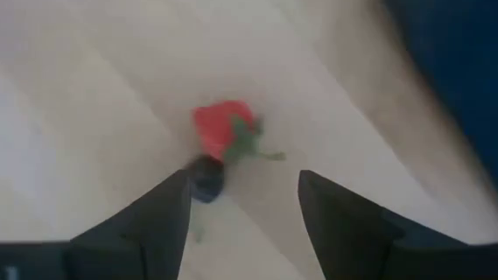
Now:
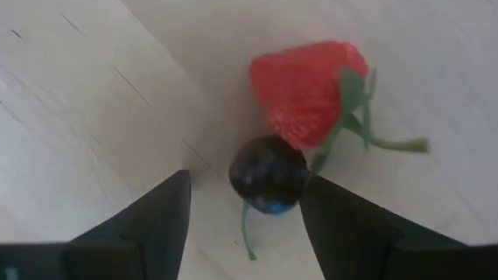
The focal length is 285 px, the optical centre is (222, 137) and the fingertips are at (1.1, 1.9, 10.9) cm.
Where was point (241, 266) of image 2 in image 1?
[192, 248]
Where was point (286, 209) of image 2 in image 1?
[214, 199]
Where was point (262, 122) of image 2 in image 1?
[202, 147]
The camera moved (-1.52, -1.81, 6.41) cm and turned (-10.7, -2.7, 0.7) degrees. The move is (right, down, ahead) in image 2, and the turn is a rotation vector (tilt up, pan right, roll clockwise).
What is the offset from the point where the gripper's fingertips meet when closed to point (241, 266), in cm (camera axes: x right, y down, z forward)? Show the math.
Same point in image 1: (192, 248)
Lens distortion: small
With the camera's turn undone = (192, 248) rotated by (10.7, 2.7, -0.7) degrees = (208, 190)
Disparity in y = 190 - 266 = -76 px
Pixels from centre = 190 - 137 = 53 px
Depth = (focal length * move down - pixels from centre * move ahead) / disparity = (285 * (-1.81) - 53 * 6.41) / (-76) = (-515.85 - 339.73) / (-76) = -855.58 / (-76) = 11.3 cm
Right of the camera = (x - centre x) * depth / focal length = (241 - 222) * 11.3 / 285 = 0.8 cm
Down from the camera = (y - centre y) * depth / focal length = (266 - 137) * 11.3 / 285 = 5.1 cm
Offset = (right, down, depth) - fingertips = (0.8, 5.1, 11.3) - (1.1, 1.9, 10.9) = (-0.3, 3.2, 0.4) cm
Would the fingertips close on that exact spot? no
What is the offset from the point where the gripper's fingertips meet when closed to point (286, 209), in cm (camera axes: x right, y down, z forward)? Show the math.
Same point in image 1: (214, 199)
Lens distortion: small
With the camera's turn undone = (214, 199) rotated by (10.7, 2.7, -0.7) degrees = (228, 145)
Disparity in y = 145 - 209 = -64 px
Pixels from centre = 145 - 137 = 8 px
Depth = (focal length * move down - pixels from centre * move ahead) / disparity = (285 * (-1.81) - 8 * 6.41) / (-64) = (-515.85 - 51.28) / (-64) = -567.13 / (-64) = 8.9 cm
Right of the camera = (x - centre x) * depth / focal length = (286 - 222) * 8.9 / 285 = 2.0 cm
Down from the camera = (y - centre y) * depth / focal length = (209 - 137) * 8.9 / 285 = 2.2 cm
Offset = (right, down, depth) - fingertips = (2.0, 2.2, 8.9) - (1.1, 1.9, 10.9) = (0.9, 0.3, -2.0) cm
Would the fingertips close on that exact spot? yes
